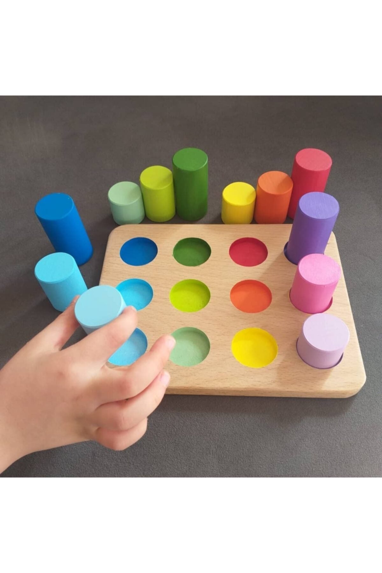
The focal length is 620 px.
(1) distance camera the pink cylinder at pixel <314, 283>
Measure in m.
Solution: 0.435 m
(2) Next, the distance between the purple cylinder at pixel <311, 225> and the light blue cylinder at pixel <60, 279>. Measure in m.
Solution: 0.188 m
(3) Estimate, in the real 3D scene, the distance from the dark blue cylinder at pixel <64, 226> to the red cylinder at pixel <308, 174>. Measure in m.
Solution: 0.197 m
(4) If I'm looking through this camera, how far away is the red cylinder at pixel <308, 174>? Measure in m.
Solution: 0.495 m
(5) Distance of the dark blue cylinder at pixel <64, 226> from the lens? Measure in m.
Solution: 0.484 m
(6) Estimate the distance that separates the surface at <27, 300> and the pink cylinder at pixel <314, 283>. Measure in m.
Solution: 0.229 m
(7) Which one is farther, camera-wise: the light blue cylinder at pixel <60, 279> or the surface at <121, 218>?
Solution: the surface at <121, 218>
